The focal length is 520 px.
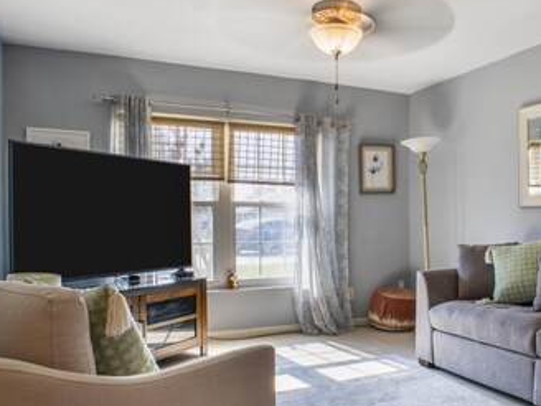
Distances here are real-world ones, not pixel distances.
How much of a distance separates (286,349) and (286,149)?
1.84 metres

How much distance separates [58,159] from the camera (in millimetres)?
3510

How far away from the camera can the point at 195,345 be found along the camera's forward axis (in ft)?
13.2

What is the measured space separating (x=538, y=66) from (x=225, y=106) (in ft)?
8.63

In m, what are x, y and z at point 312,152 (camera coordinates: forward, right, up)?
(4.89, 0.41, 0.47)

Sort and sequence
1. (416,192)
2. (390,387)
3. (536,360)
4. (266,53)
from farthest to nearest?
1. (416,192)
2. (266,53)
3. (390,387)
4. (536,360)

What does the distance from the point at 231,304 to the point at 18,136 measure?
2127 millimetres

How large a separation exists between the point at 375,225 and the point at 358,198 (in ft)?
1.08

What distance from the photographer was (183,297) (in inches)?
156

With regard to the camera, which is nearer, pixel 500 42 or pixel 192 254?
pixel 500 42

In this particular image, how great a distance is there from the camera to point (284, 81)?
4978 millimetres

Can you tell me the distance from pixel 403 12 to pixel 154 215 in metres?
2.28

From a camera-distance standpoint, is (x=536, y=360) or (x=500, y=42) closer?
(x=536, y=360)

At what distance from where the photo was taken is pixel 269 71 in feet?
15.8

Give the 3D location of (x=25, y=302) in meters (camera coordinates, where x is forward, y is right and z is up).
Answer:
(1.28, -0.55, -0.23)

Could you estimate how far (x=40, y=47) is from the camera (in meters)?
4.38

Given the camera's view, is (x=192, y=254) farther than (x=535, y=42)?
Yes

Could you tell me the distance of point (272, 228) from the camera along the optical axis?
4.99m

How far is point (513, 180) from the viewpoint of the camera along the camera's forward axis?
156 inches

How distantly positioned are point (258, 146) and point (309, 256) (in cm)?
113

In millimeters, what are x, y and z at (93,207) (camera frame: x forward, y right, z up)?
(3687, -1147, -35)

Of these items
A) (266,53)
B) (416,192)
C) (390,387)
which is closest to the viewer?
(390,387)

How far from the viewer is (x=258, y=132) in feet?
16.1
